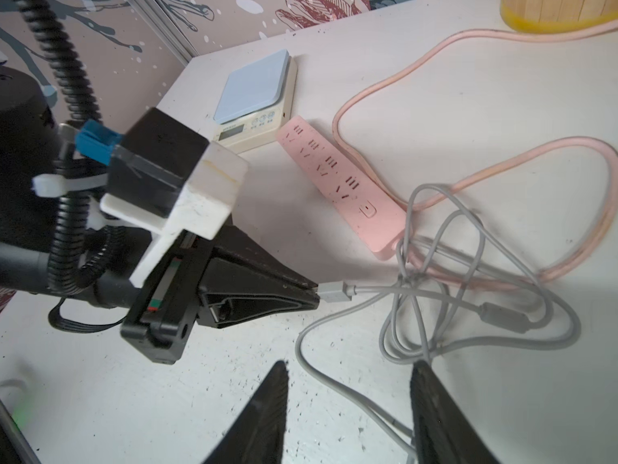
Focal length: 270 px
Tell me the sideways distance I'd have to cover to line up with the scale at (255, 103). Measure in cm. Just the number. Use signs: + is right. -14.5
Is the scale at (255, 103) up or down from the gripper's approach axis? up
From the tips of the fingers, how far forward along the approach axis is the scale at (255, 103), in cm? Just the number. 38.3
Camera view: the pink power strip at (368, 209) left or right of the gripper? right
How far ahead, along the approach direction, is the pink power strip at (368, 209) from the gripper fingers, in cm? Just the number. 16.5
